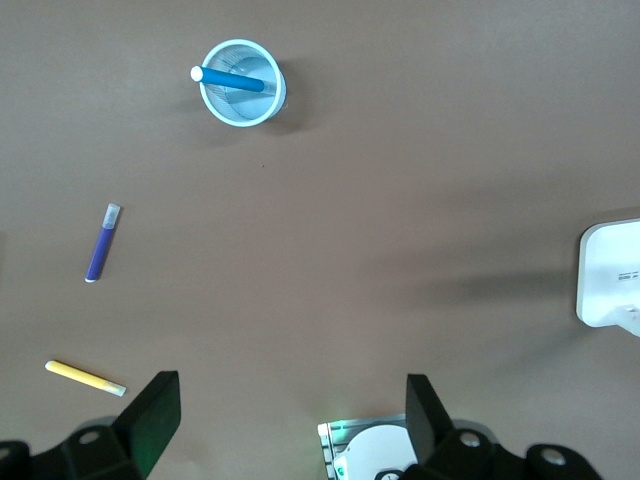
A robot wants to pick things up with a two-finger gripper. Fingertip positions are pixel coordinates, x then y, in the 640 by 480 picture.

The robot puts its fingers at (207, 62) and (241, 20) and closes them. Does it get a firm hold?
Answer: No

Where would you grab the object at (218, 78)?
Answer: [[209, 95], [211, 58]]

